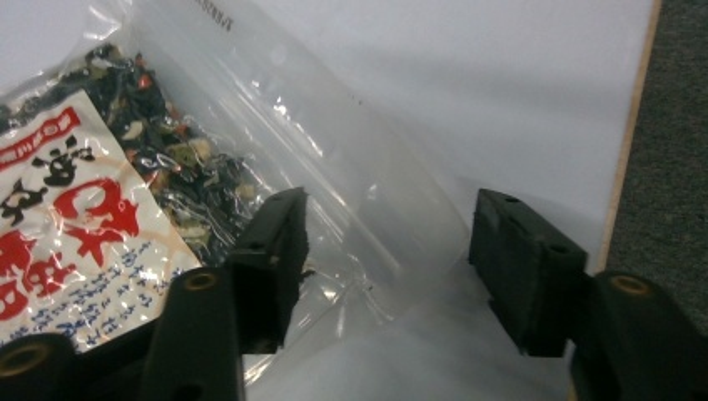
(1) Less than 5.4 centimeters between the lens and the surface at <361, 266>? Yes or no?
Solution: no
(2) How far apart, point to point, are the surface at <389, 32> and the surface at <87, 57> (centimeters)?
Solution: about 13.0 centimeters
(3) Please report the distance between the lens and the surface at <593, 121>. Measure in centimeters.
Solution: about 11.7 centimeters
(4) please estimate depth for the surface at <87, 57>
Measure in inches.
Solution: about 6.1 inches
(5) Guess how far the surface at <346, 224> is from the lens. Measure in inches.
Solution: about 4.9 inches
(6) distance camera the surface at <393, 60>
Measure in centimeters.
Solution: about 13.9 centimeters
